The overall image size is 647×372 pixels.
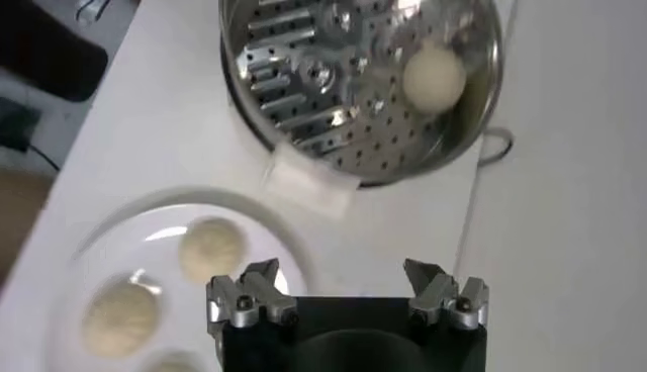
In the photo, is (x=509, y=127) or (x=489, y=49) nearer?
(x=489, y=49)

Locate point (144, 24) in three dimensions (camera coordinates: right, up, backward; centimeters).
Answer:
(-26.0, 23.1, -46.5)

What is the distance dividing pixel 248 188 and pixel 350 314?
1.168ft

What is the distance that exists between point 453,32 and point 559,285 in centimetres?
50.3

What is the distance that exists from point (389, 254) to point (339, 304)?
0.382 m

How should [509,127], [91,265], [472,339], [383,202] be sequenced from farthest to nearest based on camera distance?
1. [509,127]
2. [383,202]
3. [91,265]
4. [472,339]

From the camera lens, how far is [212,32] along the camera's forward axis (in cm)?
48.8

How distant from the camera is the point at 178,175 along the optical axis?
1.495 ft

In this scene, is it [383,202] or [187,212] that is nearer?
[187,212]

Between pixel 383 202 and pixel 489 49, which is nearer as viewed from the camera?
pixel 489 49

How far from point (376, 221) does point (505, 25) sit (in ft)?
1.538

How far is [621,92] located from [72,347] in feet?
3.452

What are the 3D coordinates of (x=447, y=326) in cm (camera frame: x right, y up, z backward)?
(5.4, -6.2, -14.7)

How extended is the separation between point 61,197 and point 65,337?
0.169m

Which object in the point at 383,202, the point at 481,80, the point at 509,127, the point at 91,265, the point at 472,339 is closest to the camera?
the point at 472,339

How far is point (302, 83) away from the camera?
1.192 feet

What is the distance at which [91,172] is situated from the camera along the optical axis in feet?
1.406

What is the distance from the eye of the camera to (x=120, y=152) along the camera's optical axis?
17.32 inches

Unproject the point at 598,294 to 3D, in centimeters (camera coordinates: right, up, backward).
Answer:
(51.8, -20.4, -62.6)

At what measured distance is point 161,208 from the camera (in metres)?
0.422

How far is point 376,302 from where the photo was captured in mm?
159

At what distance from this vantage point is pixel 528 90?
629mm

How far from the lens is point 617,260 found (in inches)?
25.46
